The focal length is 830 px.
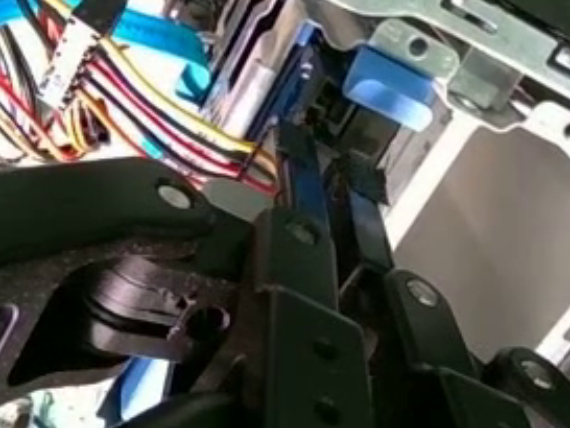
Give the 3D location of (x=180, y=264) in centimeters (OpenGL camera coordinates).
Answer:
(-1.4, -0.7, -10.9)

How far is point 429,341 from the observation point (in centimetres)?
11.5

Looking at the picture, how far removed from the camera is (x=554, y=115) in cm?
16.3

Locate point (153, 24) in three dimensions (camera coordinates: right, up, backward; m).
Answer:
(-0.032, 0.045, -0.198)

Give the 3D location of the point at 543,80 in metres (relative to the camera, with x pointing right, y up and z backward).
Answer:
(0.046, 0.024, -0.149)

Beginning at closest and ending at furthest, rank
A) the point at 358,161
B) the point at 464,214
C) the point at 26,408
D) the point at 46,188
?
the point at 46,188 < the point at 358,161 < the point at 464,214 < the point at 26,408

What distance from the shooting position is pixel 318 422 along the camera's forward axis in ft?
0.264

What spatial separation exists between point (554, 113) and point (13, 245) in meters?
0.114

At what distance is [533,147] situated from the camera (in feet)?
0.828

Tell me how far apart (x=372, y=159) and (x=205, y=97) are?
0.073 meters

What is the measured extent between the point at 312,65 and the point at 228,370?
8.1cm

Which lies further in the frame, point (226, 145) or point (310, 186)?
point (226, 145)

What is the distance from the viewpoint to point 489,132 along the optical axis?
288mm

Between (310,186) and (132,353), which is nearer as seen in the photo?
(132,353)

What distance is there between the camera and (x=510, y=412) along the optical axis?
99 mm

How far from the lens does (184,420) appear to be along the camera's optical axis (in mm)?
83

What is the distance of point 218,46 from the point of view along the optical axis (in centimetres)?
23.8

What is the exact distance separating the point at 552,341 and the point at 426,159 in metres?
0.048

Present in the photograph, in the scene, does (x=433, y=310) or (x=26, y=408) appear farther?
(x=26, y=408)

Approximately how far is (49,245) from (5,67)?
8.24 inches

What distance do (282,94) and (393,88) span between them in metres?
0.024

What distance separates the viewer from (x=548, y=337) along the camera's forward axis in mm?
177

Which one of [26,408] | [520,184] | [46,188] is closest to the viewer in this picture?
[46,188]
